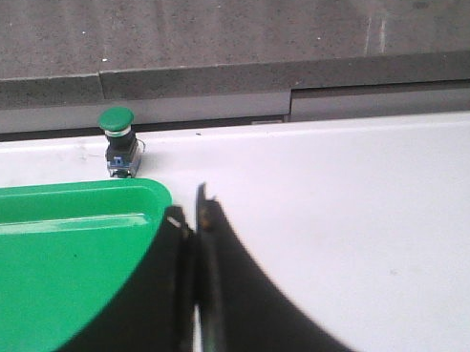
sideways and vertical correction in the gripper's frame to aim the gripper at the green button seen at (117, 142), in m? left by 0.078 m; down by 0.135 m
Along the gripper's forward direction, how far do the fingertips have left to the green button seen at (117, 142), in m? approx. 0.358 m
